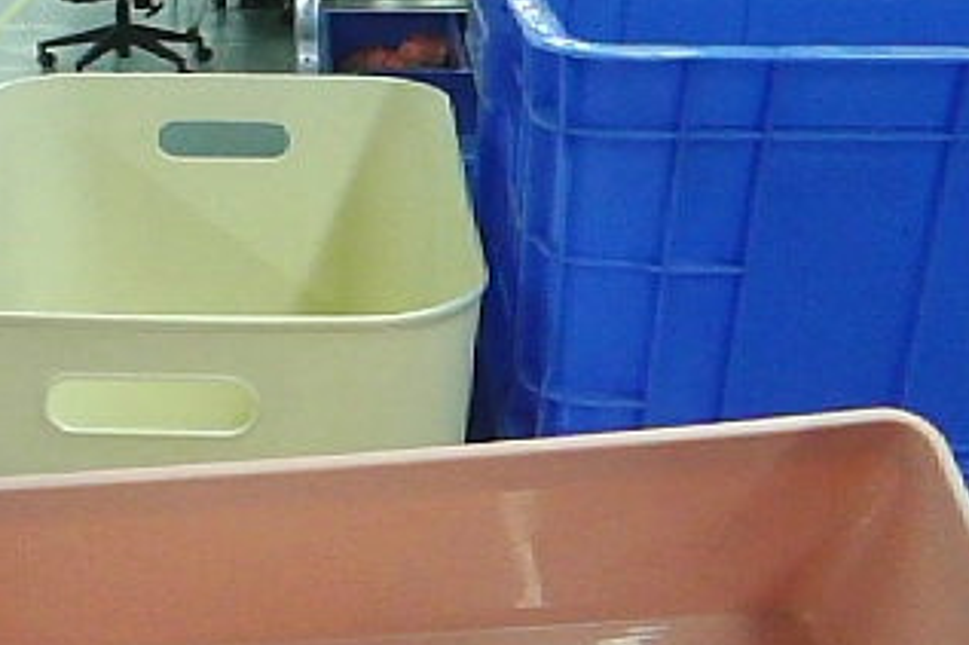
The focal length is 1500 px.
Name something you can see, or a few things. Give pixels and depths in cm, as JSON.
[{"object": "cream plastic basket", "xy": [32, 273], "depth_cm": 88.1}]
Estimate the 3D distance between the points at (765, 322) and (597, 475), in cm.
18.7
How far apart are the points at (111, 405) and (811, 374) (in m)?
0.483
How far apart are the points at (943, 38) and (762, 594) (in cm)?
46.9
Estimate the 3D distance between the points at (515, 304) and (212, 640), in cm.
20.2
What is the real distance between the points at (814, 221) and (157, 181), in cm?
44.0
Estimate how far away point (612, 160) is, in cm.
53.4
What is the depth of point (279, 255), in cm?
90.0
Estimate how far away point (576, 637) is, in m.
0.473
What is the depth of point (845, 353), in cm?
56.5
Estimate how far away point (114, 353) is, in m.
0.545
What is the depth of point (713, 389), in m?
0.568
